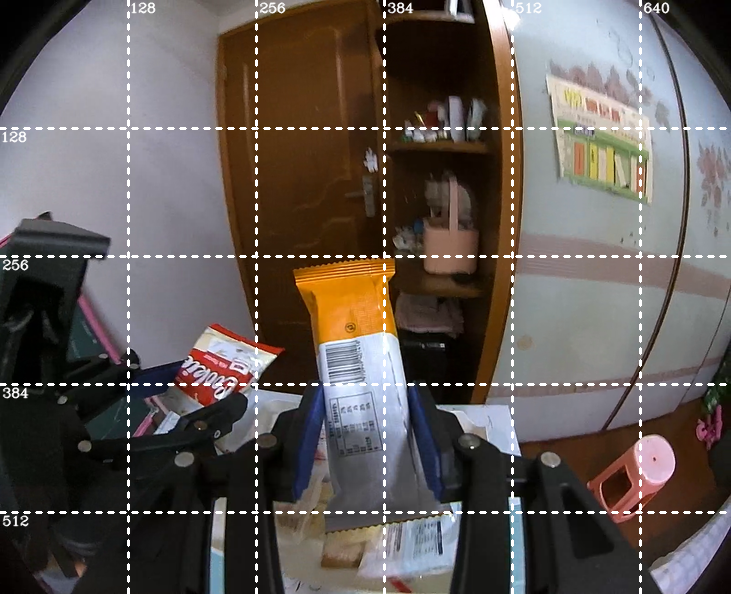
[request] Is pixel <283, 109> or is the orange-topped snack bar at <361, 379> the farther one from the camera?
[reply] pixel <283, 109>
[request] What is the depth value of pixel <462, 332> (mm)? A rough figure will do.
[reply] 1071
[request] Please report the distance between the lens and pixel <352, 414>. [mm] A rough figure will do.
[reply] 107
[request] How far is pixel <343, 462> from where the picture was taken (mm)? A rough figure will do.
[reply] 99
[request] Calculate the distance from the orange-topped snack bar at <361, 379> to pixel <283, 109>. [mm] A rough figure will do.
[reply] 1488
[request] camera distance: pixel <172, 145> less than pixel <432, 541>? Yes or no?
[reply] No.
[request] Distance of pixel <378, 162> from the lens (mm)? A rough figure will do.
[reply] 1157
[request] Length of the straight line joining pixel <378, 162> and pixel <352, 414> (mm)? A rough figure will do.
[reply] 1289
